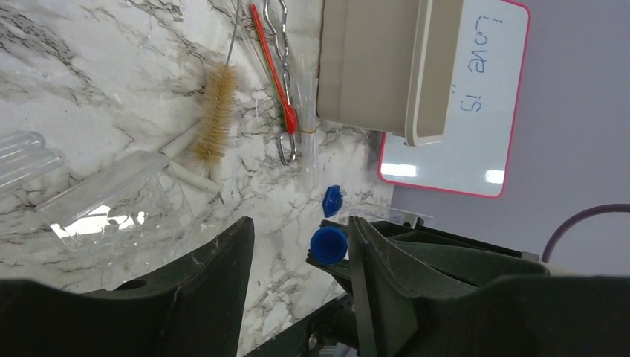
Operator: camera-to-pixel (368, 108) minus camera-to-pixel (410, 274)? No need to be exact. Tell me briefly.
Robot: Roughly 31 cm.
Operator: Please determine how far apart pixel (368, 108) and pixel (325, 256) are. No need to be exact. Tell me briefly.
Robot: Just about 27 cm.
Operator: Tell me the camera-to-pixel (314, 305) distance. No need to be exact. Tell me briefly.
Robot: Looks like 56 cm.
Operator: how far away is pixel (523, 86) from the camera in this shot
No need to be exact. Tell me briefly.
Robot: Approximately 74 cm.
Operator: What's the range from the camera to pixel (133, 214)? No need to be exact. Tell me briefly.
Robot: Estimated at 25 cm.
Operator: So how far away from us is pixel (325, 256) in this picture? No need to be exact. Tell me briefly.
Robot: I'd say 17 cm.
